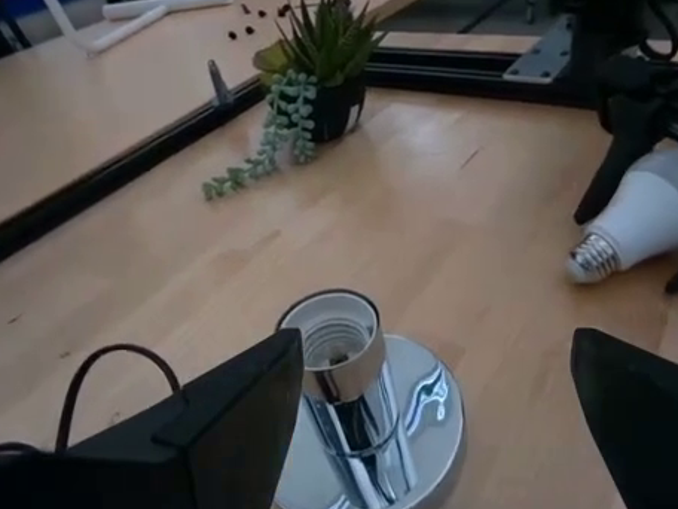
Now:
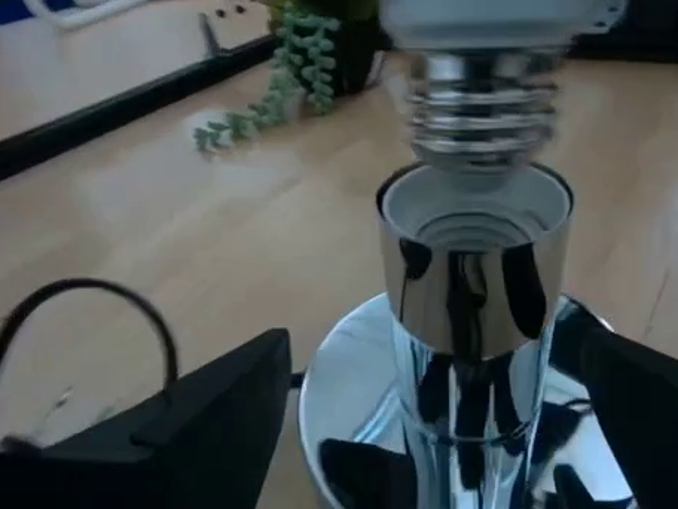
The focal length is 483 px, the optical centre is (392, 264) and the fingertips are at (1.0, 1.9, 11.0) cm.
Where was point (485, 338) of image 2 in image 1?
[340, 386]
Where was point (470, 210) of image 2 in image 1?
[335, 322]
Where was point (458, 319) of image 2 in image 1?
[320, 379]
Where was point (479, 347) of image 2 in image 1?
[338, 393]
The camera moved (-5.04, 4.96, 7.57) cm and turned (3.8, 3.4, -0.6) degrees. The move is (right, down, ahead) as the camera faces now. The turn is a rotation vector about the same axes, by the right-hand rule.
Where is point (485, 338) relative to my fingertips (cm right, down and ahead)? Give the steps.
In image 1: (340, 386)
Lens distortion: small
Corrected for the turn = (340, 386) rotated by (-3.8, -3.4, 0.6) degrees = (308, 421)
Disparity in x = 308 - 485 = -177 px
Pixels from centre = 308 - 392 = -84 px
Depth = (focal length * move right - pixels from centre * move ahead) / disparity = (483 * (-5.04) - (-84) * 7.57) / (-177) = (-2434.32 - (-635.88)) / (-177) = -1798.44 / (-177) = 10.2 cm
Right of the camera = (x - centre x) * depth / focal length = (485 - 392) * 10.2 / 483 = 2.0 cm
Down from the camera = (y - centre y) * depth / focal length = (338 - 264) * 10.2 / 483 = 1.6 cm
From the fingertips = (right, down, depth) - fingertips = (2.0, 1.6, 10.2) - (1.0, 1.9, 11.0) = (1.0, -0.3, -0.8) cm
Would the fingertips close on that exact spot? yes
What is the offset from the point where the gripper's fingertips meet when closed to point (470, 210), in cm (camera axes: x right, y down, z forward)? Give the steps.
In image 1: (335, 322)
Lens distortion: small
Corrected for the turn = (335, 322) rotated by (-3.8, -3.4, 0.6) degrees = (304, 355)
Disparity in x = 304 - 470 = -166 px
Pixels from centre = 304 - 392 = -88 px
Depth = (focal length * move right - pixels from centre * move ahead) / disparity = (483 * (-5.04) - (-88) * 7.57) / (-166) = (-2434.32 - (-666.16)) / (-166) = -1768.16 / (-166) = 10.7 cm
Right of the camera = (x - centre x) * depth / focal length = (470 - 392) * 10.7 / 483 = 1.7 cm
Down from the camera = (y - centre y) * depth / focal length = (210 - 264) * 10.7 / 483 = -1.2 cm
From the fingertips = (right, down, depth) - fingertips = (1.7, -1.2, 10.7) - (1.0, 1.9, 11.0) = (0.7, -3.1, -0.3) cm
Would the fingertips close on that exact spot? no
